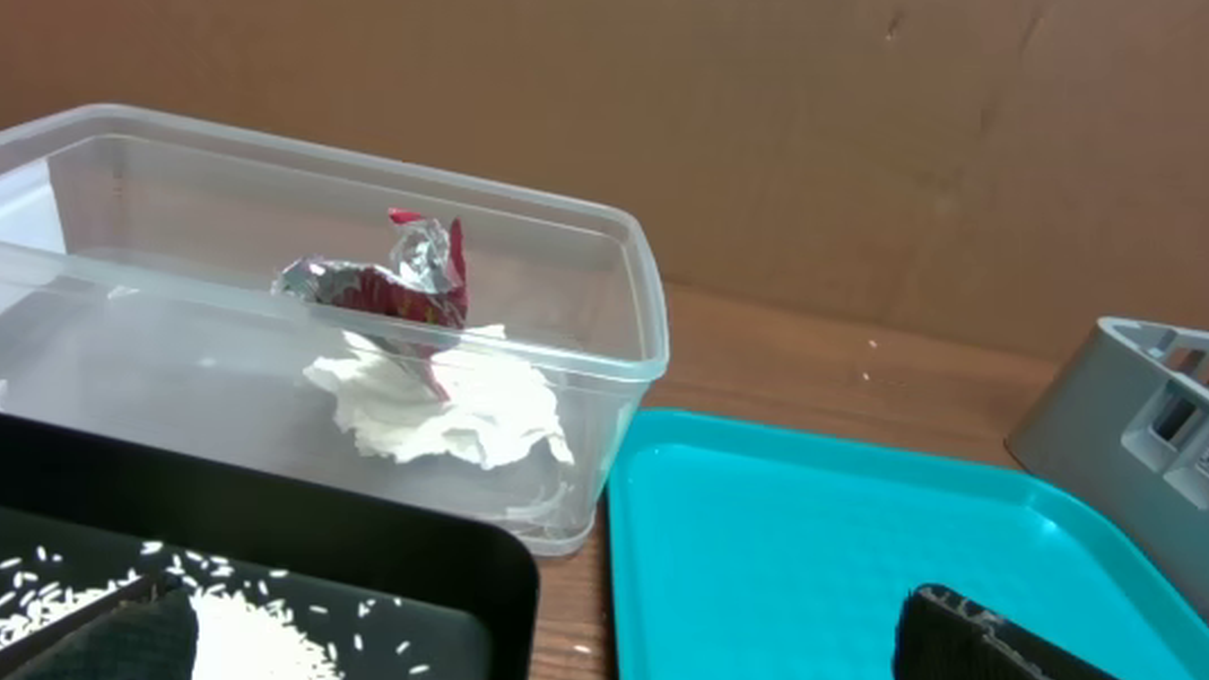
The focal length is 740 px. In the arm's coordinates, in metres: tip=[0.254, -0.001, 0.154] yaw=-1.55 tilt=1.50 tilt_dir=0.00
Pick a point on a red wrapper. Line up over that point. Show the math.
Red wrapper: at (407, 281)
Spot straight below the gripper: below the image
Gap right in the image: about -0.041 m
Gap up in the image: about 0.168 m
Image right, in the arm's axes = (cos(yaw), sin(yaw)) = (cos(-1.55), sin(-1.55)) = (0.021, -1.000)
Image up, in the arm's axes = (-sin(yaw), cos(yaw)) = (1.000, 0.021)
Move = gap right * image right + gap up * image up = -0.041 * (0.021, -1.000) + 0.168 * (1.000, 0.021) = (0.167, 0.045) m
Goal = tip + move = (0.254, -0.001) + (0.167, 0.045) = (0.421, 0.044) m
Distance to move = sqrt(0.167^2 + 0.045^2) = 0.173 m
Lined up already (within 0.02 m)? 0.173 >= 0.02, so no
